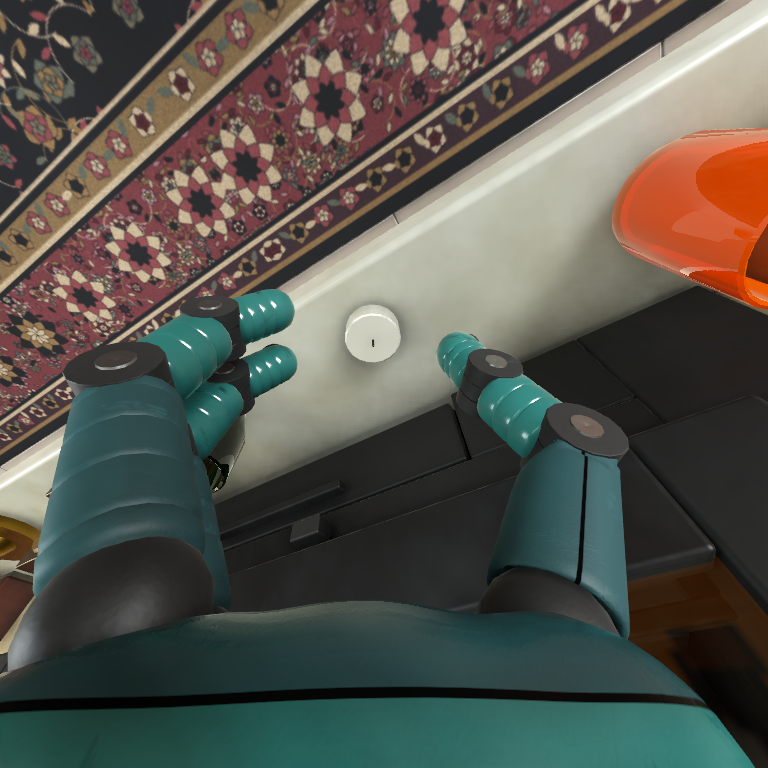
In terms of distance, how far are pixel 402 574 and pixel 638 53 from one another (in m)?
0.67

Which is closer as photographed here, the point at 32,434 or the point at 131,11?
the point at 131,11

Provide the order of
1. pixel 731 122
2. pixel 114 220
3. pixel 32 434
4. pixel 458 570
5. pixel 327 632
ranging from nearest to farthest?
1. pixel 327 632
2. pixel 458 570
3. pixel 731 122
4. pixel 114 220
5. pixel 32 434

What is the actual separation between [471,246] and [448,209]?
1.02 inches

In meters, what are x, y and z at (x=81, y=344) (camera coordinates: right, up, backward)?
(-0.608, 0.079, -0.634)

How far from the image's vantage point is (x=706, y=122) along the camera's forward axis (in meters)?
0.16

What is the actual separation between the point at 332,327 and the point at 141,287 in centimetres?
54.8

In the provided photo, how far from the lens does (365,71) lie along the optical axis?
41.5cm

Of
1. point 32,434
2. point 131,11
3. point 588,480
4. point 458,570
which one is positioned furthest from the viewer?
point 32,434

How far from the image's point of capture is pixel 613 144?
0.17 metres

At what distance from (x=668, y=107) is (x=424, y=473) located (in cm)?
24.0

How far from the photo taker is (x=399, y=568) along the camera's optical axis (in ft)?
0.52

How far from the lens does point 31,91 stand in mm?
412

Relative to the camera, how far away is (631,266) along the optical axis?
0.21 m

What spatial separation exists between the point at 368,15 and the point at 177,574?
58.6 cm

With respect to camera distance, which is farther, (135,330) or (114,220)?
(135,330)

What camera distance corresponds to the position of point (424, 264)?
0.658 ft

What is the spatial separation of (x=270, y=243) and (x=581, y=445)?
0.58 meters

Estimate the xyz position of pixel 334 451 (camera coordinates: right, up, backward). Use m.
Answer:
(-0.048, -0.065, -0.304)

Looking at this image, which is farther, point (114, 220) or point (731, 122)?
point (114, 220)

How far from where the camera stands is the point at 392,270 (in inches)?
7.95

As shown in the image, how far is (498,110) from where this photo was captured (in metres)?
0.45

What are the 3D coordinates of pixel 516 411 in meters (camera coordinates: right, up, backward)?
(0.038, -0.008, -0.091)
